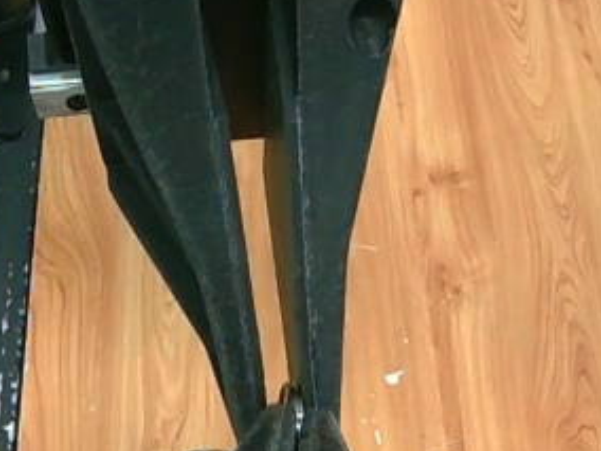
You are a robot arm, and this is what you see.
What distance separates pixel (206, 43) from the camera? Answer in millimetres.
135 millimetres
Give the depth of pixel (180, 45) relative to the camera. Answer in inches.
5.1 inches
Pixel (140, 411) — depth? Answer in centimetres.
46.7 centimetres
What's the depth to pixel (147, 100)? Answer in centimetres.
13.2 centimetres
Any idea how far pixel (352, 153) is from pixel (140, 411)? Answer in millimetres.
362 millimetres
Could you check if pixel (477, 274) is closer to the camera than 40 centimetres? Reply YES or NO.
NO
